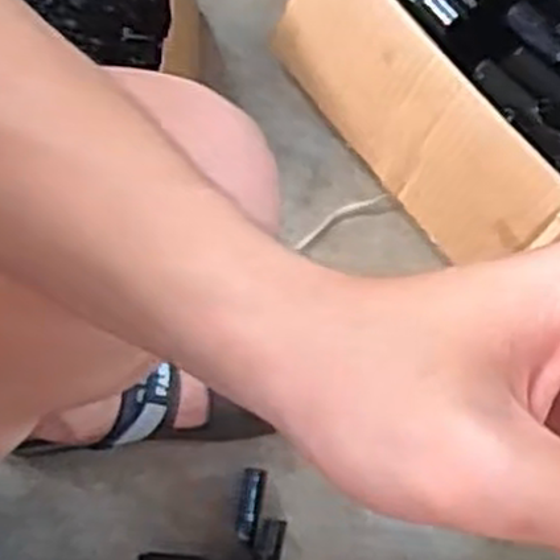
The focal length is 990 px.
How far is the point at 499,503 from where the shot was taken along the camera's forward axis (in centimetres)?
20.3

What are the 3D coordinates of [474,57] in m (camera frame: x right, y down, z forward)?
(0.138, -0.158, 0.680)

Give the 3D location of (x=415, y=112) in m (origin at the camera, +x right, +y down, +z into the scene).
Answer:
(0.101, -0.125, 0.724)

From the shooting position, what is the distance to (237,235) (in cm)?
25.9

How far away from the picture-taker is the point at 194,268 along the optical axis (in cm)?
25.5

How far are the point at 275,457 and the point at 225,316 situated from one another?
0.528m

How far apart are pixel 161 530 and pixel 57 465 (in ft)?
0.303

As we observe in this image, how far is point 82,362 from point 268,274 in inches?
6.38

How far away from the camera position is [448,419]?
20.7 cm

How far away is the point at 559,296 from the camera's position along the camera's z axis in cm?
21.7

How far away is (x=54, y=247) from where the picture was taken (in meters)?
0.286

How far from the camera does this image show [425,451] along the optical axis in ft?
0.680

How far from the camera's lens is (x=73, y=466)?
78.0 centimetres

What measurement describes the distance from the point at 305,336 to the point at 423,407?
0.039m

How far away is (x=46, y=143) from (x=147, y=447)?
0.516 m

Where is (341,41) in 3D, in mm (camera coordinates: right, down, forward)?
(48, -185, 751)

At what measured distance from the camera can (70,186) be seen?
0.277 metres
